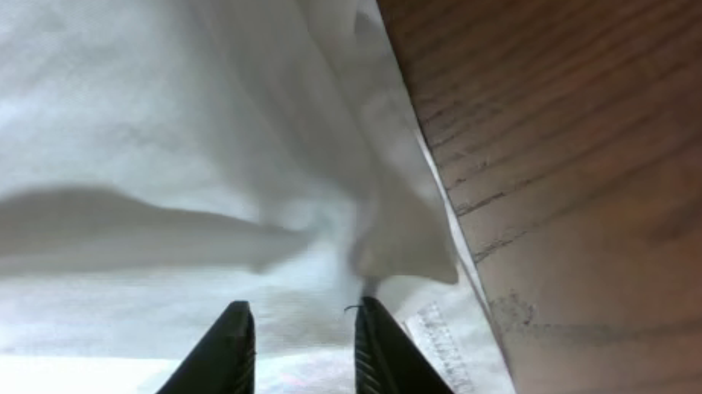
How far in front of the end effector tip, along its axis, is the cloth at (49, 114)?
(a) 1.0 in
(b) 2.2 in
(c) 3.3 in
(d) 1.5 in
(b)
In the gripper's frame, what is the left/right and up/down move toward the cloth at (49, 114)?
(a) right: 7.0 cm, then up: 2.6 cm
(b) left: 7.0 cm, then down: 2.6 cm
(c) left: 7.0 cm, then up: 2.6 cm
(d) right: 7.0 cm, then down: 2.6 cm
(c)
